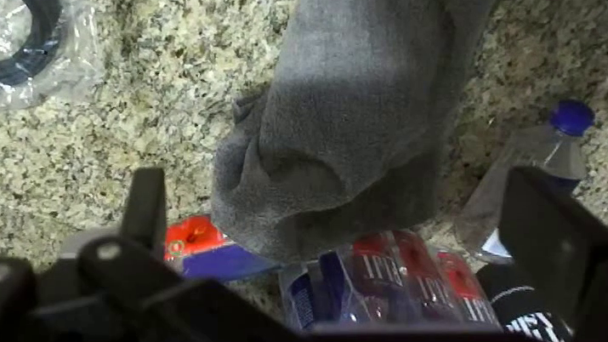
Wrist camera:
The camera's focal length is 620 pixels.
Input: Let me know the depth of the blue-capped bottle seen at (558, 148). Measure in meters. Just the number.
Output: 0.604
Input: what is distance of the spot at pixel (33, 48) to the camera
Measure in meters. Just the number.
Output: 0.472
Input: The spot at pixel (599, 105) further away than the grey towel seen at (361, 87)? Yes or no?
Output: yes
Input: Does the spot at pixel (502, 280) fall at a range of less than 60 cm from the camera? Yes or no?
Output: no
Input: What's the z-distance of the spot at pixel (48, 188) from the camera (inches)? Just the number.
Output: 23.4
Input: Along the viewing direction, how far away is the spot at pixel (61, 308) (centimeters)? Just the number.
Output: 10.7
